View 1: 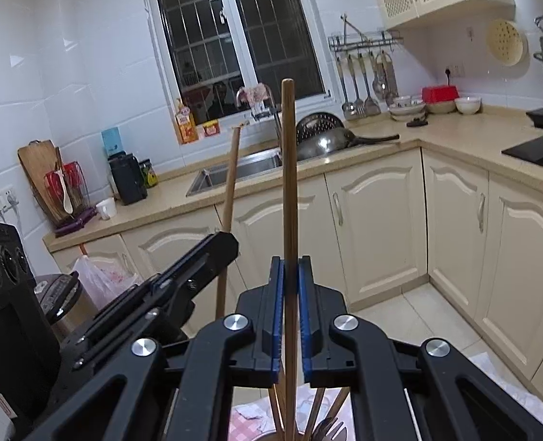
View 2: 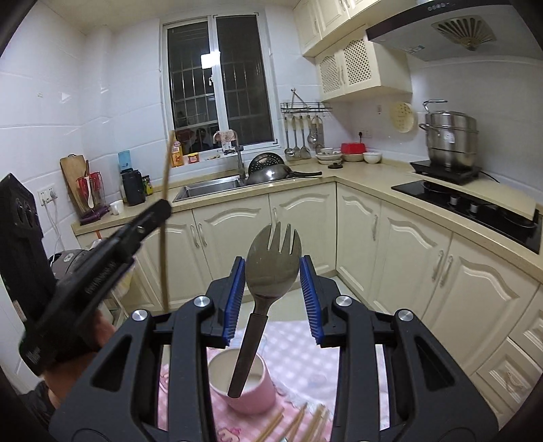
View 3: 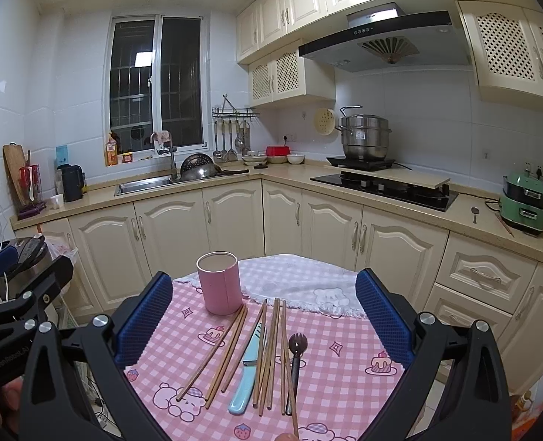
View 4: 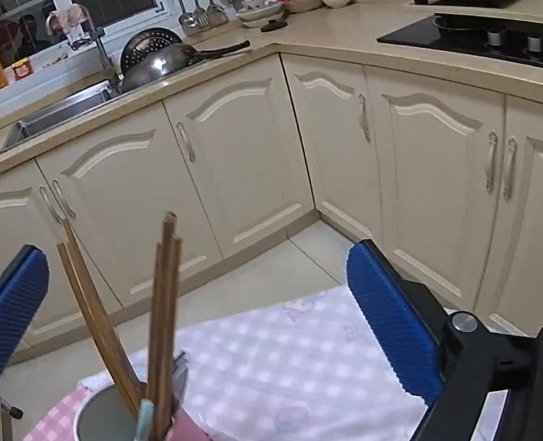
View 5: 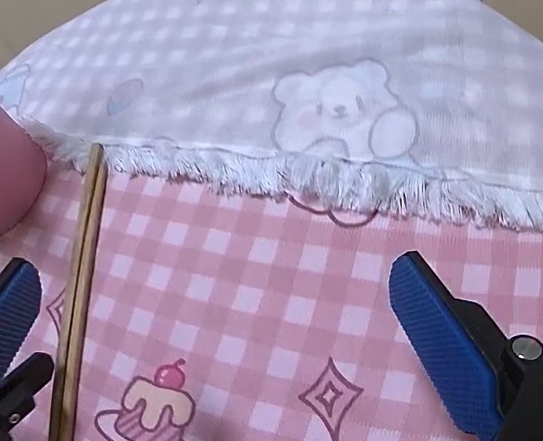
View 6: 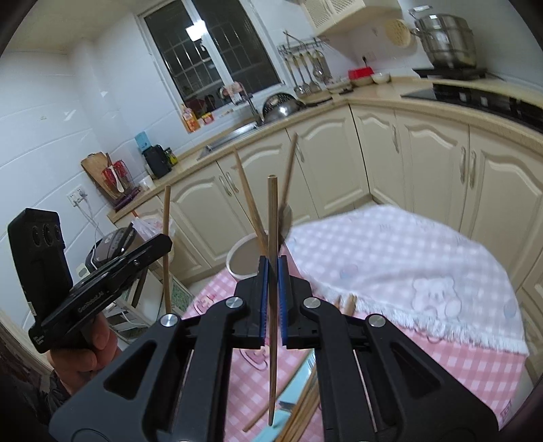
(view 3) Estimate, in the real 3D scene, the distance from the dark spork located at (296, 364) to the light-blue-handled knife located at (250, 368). approx. 7.3 centimeters
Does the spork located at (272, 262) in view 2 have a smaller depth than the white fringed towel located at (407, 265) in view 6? yes
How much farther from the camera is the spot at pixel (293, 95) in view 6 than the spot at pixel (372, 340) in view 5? 137.3 centimeters
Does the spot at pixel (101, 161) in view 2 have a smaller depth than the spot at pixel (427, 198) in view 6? no
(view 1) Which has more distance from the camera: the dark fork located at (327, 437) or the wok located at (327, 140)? the wok
